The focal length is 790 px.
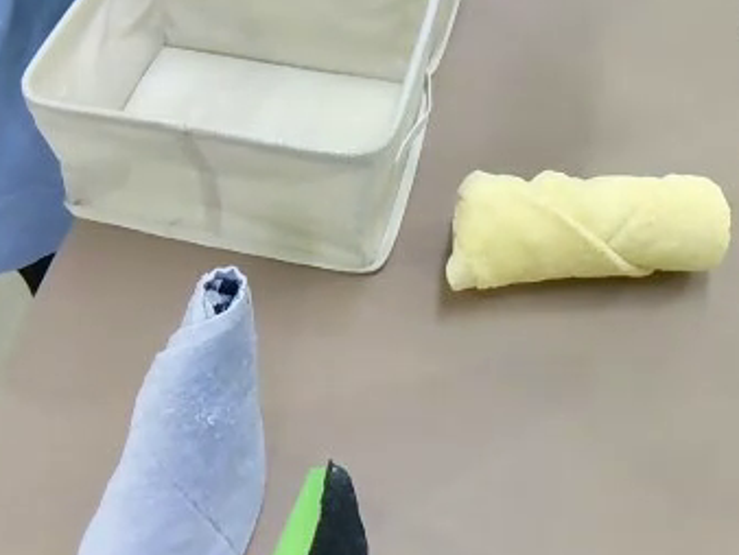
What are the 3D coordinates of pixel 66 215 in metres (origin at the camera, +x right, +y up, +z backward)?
(-0.332, 0.064, -0.823)

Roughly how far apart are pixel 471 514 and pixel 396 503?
50mm

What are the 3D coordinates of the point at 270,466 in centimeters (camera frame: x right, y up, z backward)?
(-7.0, -12.9, -53.1)

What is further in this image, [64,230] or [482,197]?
[64,230]

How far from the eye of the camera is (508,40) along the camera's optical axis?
773 millimetres

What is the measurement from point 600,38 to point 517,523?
52.0 centimetres

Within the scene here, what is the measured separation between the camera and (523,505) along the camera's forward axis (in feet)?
1.70

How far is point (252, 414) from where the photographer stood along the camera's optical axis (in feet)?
1.55

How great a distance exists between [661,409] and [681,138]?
28.9cm

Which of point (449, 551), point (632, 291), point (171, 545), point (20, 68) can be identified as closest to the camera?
point (171, 545)

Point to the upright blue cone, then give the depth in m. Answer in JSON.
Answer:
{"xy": [182, 464], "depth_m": 0.431}

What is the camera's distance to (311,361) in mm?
574

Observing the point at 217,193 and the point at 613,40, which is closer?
the point at 217,193

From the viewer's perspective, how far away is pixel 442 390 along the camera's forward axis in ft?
1.85

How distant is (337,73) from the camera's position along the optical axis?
2.374 ft

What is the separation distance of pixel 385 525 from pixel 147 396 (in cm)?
18.2

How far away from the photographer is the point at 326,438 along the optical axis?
54.3cm

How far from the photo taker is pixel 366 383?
56.5 centimetres
